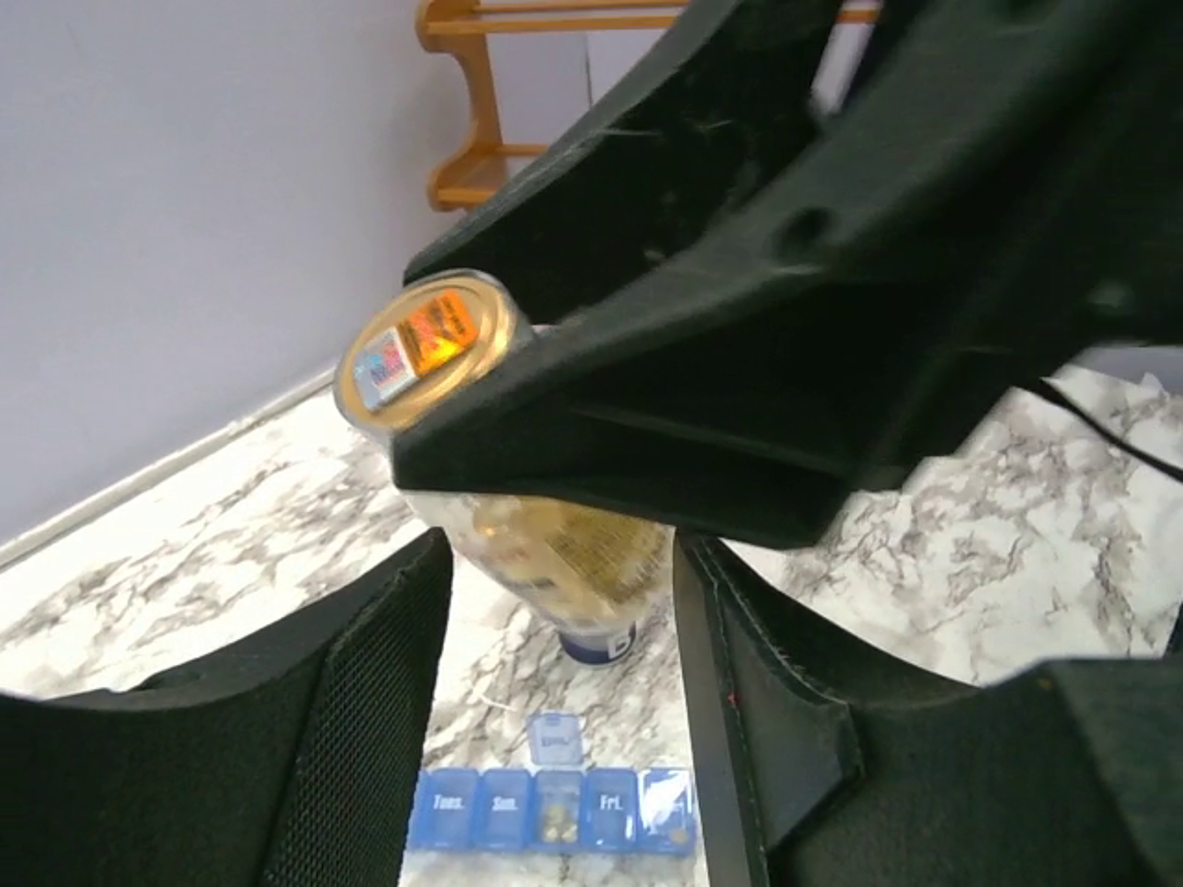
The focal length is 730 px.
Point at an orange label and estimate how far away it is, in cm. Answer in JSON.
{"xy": [437, 331], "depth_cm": 13.6}
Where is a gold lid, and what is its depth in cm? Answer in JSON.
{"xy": [392, 379], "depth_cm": 13.3}
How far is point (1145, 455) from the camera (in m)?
0.556
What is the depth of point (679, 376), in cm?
11.4
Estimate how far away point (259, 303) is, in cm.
68.9
